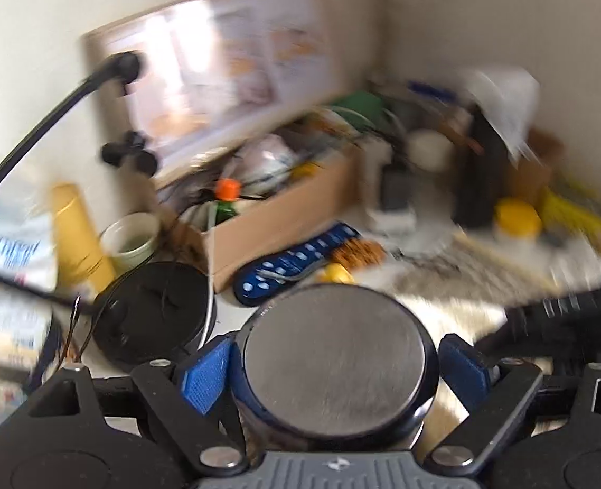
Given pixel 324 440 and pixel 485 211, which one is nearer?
pixel 324 440

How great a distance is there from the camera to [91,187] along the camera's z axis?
0.490 m

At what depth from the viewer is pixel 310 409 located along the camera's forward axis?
0.100 m

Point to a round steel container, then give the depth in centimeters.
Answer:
(338, 364), 11.1 centimeters

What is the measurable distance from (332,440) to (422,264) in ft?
1.435

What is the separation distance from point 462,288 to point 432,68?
44.1cm

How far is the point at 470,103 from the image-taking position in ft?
1.474

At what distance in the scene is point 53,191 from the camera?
0.417 metres

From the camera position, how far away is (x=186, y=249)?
0.483m

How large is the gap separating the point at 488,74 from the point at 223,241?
0.380 m

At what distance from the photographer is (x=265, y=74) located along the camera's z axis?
21.70 inches

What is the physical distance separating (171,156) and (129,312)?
210mm

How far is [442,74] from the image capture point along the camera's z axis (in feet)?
2.164

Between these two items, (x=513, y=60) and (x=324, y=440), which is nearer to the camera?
(x=324, y=440)

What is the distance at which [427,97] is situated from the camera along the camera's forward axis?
0.620m

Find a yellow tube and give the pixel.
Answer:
(77, 237)

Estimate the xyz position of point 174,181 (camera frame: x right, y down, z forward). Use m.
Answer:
(-0.170, -0.083, 0.505)

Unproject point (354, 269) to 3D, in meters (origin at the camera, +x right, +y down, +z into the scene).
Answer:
(0.069, 0.032, 0.500)

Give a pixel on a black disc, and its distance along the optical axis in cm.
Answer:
(153,311), 43.5 cm

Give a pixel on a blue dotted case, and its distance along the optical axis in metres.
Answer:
(296,261), 0.515 metres

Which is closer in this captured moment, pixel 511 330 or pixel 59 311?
pixel 511 330
